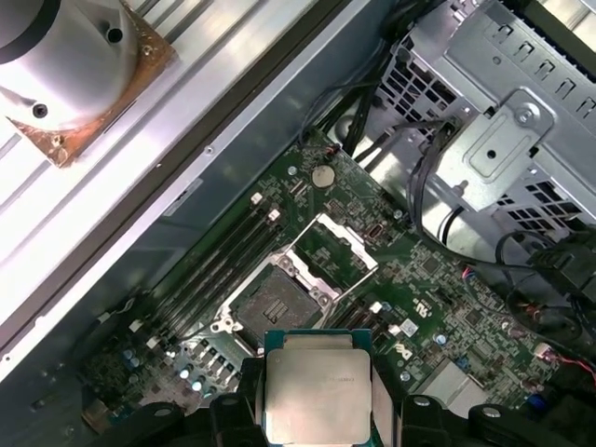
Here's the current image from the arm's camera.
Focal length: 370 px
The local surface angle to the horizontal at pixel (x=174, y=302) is 2°.
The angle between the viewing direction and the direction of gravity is 5°.
